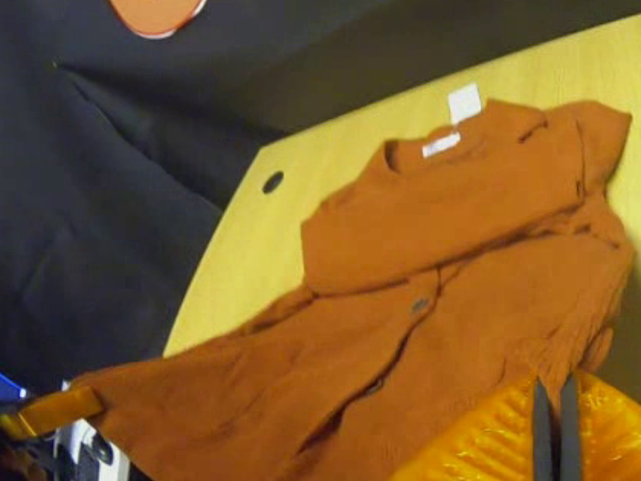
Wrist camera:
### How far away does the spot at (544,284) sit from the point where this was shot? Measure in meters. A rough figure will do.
0.39 m.

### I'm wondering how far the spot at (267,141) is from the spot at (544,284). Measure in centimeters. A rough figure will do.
73 cm.

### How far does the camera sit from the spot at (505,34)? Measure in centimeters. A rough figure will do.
61 cm.

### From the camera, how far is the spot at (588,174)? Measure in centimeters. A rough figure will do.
40 cm.

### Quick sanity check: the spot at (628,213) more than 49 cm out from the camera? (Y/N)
N.

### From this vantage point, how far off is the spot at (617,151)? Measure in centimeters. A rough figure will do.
41 cm.

